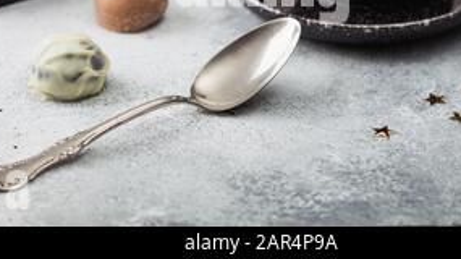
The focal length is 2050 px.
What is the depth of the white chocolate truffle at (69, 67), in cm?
83.3
